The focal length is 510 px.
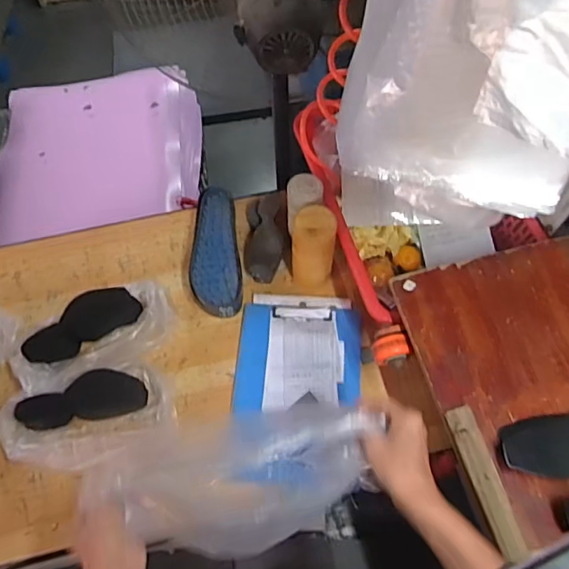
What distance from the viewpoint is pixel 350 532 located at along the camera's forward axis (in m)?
1.516

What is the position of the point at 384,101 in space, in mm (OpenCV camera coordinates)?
(87, -160, 427)

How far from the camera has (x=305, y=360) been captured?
37.54 inches

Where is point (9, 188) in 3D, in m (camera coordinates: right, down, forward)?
(-0.906, -0.323, 1.654)

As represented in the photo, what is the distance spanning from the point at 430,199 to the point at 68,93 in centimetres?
168.4

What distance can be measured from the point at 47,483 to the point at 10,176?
114.5 cm

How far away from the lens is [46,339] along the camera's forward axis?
0.925 meters

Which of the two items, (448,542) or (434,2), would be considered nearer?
(434,2)

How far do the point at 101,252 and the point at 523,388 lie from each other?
84.5 cm

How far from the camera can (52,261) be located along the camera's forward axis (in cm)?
108.9

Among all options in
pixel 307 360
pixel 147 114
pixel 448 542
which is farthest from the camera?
pixel 147 114

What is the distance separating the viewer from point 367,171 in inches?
19.27

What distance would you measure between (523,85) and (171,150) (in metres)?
1.575

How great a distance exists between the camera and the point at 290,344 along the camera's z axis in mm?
962

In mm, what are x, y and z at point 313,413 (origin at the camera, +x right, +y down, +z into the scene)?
(51, 221, 924)

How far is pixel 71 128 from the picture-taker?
69.15 inches

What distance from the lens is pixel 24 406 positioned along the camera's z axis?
2.887 feet

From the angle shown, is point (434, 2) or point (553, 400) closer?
point (434, 2)

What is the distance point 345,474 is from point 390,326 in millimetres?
279

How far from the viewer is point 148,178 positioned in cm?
166.9

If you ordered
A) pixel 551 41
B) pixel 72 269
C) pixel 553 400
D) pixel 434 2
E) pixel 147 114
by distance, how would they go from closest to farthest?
pixel 551 41 → pixel 434 2 → pixel 553 400 → pixel 72 269 → pixel 147 114

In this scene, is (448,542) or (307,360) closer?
(448,542)

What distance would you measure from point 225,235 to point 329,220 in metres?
0.248
